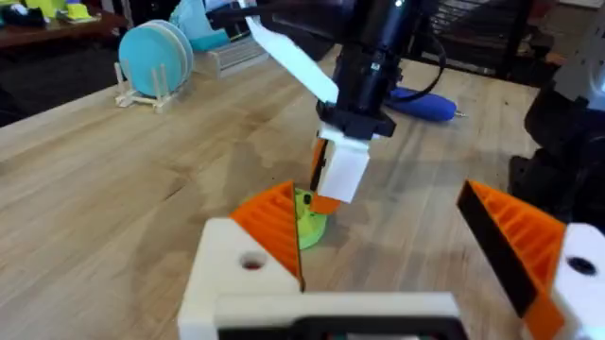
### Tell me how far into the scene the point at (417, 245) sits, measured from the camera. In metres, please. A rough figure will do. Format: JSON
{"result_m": 0.39}

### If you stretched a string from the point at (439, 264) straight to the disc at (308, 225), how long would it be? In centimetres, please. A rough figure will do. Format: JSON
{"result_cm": 15}

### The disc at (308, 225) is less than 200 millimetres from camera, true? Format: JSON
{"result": false}

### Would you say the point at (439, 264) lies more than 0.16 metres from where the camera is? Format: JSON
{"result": true}

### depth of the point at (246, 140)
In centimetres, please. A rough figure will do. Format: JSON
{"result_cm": 54}

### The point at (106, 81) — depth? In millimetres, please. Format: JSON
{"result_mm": 2508}

